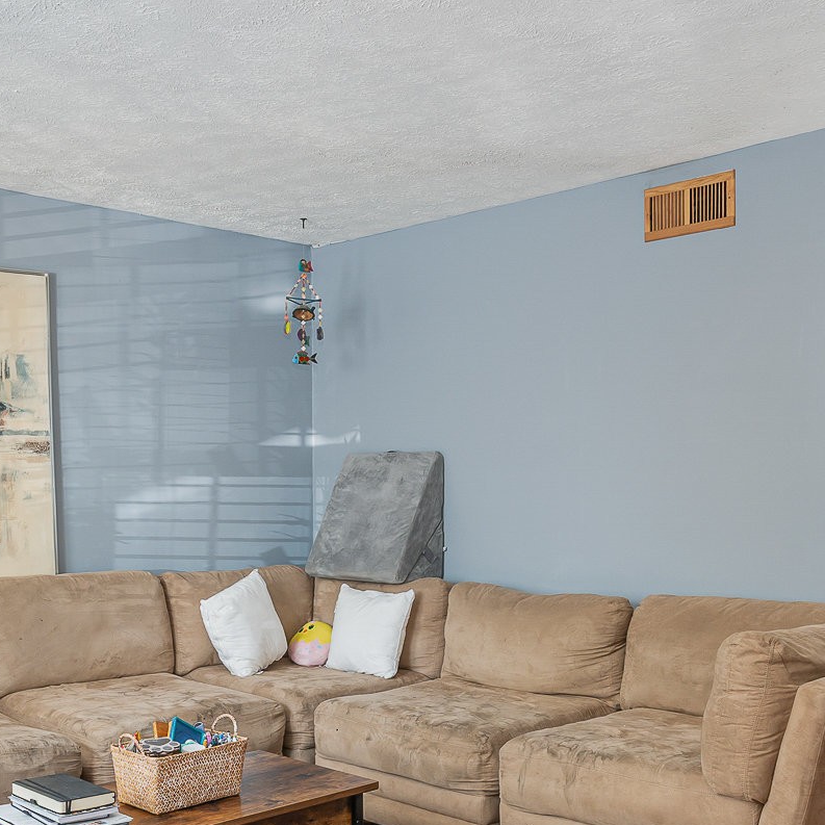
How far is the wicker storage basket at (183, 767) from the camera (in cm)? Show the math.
Edges: (115, 779), (246, 746)
Real size ~ 32.1 cm
Size in pixels = sqrt((246 - 115)**2 + (779 - 746)**2) = 135 px
Focal length ~ 1170 px
Distance = focal length * real size / size in pixels = 1170 * 32.1 / 135 = 278.2 cm
